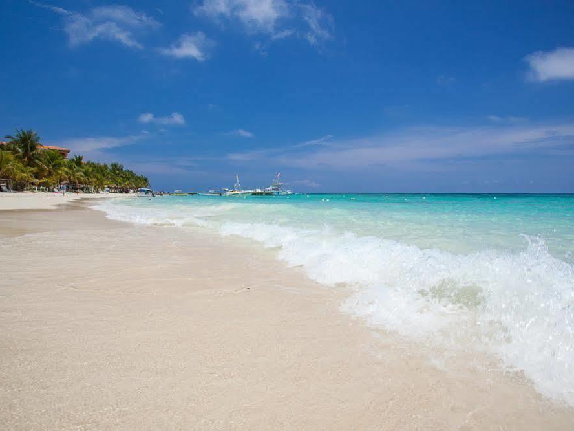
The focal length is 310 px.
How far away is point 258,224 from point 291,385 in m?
10.3

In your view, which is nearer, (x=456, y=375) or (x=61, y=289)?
(x=456, y=375)

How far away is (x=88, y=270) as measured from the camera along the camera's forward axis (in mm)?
4986

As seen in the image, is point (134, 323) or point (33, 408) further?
point (134, 323)

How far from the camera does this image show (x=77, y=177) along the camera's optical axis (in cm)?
6533

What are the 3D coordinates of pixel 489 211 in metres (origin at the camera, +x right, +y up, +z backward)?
(12.91, 0.25, -20.01)

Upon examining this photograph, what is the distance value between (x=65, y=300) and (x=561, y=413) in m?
4.53

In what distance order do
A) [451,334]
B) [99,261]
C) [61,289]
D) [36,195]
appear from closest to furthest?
[451,334] < [61,289] < [99,261] < [36,195]

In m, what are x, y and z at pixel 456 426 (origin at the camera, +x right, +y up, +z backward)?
(0.99, -1.23, -1.83)

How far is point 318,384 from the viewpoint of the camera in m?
2.16

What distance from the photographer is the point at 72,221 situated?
13.4 meters

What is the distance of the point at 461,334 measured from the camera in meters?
2.96

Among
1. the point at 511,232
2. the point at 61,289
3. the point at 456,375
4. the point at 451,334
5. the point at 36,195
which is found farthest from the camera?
the point at 36,195

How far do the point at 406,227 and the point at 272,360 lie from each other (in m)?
9.59

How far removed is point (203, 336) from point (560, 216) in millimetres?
19648

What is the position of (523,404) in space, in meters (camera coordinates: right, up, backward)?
(1.53, -1.23, -2.04)

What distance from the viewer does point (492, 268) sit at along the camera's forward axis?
4315 mm

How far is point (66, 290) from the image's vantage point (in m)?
3.92

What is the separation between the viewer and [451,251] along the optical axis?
21.5 feet

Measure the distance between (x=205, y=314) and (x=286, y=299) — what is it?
3.52 feet

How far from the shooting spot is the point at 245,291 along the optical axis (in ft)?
14.0

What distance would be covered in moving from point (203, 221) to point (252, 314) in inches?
447
